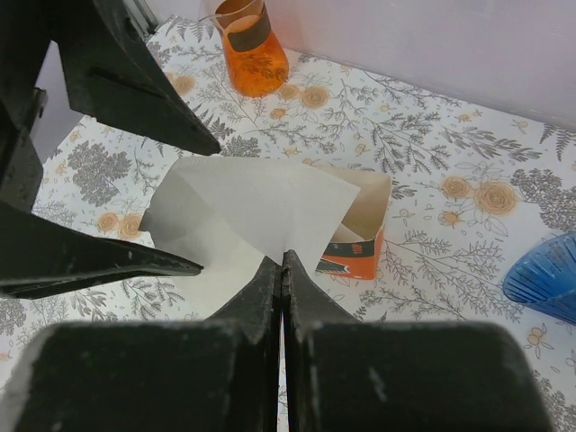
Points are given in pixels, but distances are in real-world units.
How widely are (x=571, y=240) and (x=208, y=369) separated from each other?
0.403 meters

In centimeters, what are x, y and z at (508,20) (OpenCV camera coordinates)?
(21.5, -19.2, 33.9)

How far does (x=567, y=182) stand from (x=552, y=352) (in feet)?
0.588

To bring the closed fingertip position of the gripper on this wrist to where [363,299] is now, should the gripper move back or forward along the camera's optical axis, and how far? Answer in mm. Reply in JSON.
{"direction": "forward", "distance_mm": 221}

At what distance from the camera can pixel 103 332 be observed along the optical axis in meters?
0.033

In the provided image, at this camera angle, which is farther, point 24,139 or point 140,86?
point 140,86

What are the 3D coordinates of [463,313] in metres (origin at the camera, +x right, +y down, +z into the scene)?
(0.175, 0.095, 0.345)

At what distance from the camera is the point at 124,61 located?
0.143 metres

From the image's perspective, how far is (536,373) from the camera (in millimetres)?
314

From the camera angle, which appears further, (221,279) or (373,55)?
(373,55)

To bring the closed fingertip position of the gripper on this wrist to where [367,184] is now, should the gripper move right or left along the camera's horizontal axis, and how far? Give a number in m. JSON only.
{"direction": "right", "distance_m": 0.067}

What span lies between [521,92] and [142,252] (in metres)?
0.440

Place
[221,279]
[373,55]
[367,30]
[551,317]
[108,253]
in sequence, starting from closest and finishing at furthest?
[108,253]
[221,279]
[551,317]
[367,30]
[373,55]

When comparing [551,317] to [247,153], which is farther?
[247,153]

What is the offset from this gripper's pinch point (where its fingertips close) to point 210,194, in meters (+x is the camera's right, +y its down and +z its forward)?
(-0.031, -0.027, 0.004)

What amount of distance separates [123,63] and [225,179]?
0.206 feet

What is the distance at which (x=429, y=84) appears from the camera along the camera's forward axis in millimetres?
453

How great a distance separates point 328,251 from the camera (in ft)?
0.951

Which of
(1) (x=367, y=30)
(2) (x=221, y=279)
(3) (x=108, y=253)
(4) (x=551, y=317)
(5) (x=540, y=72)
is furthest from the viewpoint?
(1) (x=367, y=30)

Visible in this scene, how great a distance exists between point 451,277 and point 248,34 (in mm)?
363

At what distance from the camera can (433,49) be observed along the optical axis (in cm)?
40.9

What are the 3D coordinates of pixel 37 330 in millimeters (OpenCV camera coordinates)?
(-310, 141, 435)

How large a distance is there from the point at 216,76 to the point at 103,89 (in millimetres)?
415

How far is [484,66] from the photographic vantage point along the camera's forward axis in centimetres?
39.3

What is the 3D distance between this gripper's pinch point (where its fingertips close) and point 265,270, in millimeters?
30

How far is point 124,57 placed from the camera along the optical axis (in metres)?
0.141

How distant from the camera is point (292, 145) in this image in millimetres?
463
